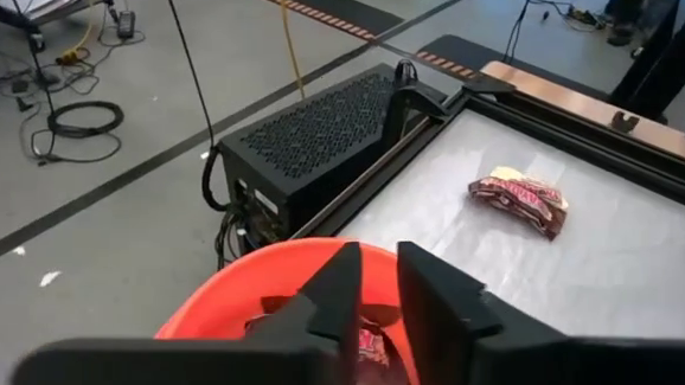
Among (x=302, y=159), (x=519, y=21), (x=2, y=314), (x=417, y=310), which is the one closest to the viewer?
(x=417, y=310)

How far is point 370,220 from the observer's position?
0.395 meters

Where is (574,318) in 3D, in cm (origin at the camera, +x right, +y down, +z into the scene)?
(20.7, 11.2, 33.7)

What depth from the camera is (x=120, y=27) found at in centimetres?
233.8

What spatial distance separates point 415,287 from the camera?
8.5cm

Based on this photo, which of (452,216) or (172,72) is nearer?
(452,216)

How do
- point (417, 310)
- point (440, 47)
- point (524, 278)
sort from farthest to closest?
1. point (440, 47)
2. point (524, 278)
3. point (417, 310)

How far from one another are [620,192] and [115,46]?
8.474 ft

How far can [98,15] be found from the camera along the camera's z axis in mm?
2461

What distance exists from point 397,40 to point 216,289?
2675 millimetres

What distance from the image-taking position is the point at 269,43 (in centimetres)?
243.6

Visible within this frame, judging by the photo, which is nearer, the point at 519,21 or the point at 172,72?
the point at 172,72

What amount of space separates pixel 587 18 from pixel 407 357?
377.3 centimetres

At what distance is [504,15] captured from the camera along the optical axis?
3.106m

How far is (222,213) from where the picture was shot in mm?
1441

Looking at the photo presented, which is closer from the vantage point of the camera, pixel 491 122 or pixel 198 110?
pixel 491 122

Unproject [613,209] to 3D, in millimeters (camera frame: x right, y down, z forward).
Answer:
(308, 19, 432)

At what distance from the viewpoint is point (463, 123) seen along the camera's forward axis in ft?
1.684

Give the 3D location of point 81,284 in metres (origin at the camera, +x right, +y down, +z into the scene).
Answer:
(-0.819, 0.290, 1.190)

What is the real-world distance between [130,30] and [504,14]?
108.78 inches

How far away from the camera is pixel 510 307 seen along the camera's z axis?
0.068 metres

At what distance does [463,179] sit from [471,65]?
2251 mm

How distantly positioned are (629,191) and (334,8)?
2.864 m
